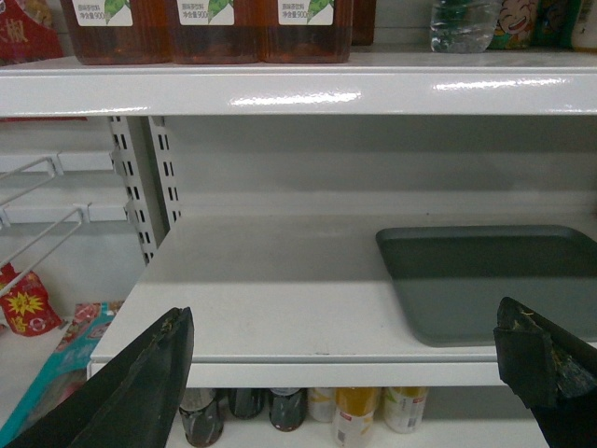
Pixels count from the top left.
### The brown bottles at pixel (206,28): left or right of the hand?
left

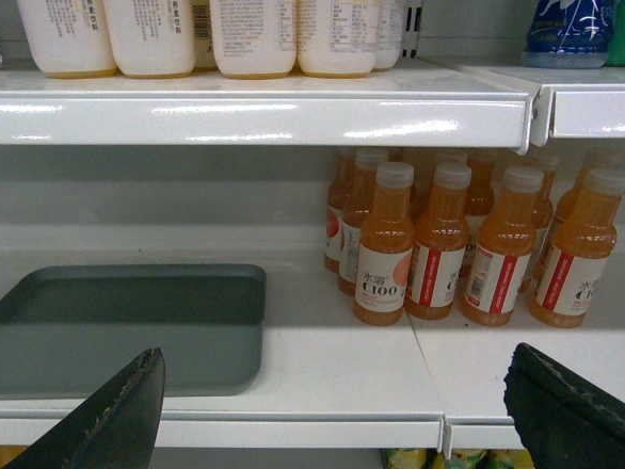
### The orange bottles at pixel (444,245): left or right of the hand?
right

